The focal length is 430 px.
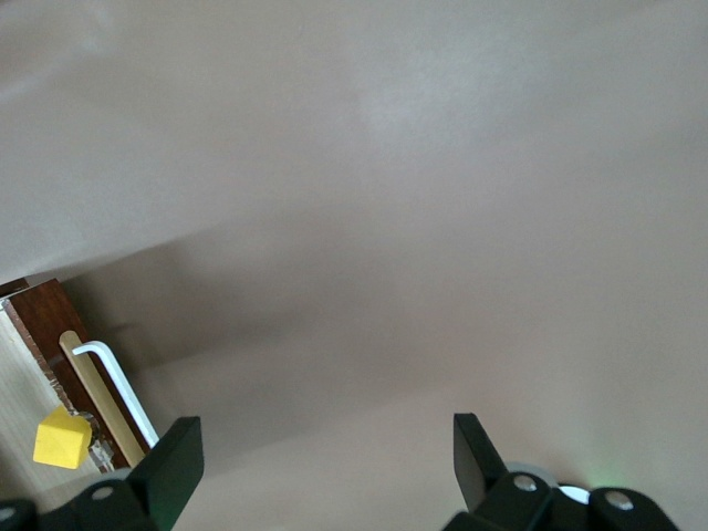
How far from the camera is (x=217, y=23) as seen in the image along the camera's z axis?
521 mm

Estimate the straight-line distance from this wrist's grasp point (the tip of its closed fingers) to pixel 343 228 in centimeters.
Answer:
44.0

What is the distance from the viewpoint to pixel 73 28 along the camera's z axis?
0.520m

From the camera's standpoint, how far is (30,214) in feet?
1.887

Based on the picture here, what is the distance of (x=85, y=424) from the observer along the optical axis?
486mm

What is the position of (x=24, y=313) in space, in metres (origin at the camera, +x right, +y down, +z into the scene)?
(-0.335, 0.047, 0.428)

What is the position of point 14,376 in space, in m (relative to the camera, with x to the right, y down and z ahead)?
(-0.406, 0.130, 0.503)

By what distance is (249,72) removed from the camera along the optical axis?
536 millimetres

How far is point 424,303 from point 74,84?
1.778 ft

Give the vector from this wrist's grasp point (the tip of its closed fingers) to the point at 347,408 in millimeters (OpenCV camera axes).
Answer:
(-3, 159, 498)

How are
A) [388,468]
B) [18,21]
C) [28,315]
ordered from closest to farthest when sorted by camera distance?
[28,315]
[18,21]
[388,468]

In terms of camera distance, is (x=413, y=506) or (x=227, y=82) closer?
(x=227, y=82)

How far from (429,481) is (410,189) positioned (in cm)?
47.6

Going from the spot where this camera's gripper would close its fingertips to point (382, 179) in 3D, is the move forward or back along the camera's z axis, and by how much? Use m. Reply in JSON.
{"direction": "forward", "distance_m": 0.409}

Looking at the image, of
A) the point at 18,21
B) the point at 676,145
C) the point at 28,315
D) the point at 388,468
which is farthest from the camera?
the point at 388,468

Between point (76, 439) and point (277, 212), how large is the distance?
1.156 ft

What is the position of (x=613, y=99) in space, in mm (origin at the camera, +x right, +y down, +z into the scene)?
(332, -218, 549)

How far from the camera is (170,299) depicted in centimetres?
61.1

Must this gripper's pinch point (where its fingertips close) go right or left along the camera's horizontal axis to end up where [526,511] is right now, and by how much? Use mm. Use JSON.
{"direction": "right", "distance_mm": 49}

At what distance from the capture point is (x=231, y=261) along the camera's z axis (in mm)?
599

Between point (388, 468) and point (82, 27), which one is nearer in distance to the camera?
point (82, 27)

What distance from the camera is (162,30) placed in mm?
522

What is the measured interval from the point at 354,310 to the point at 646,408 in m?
0.490

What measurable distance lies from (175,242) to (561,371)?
0.598m

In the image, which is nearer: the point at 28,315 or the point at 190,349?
the point at 28,315

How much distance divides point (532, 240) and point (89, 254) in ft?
2.031

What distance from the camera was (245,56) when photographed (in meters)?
0.532
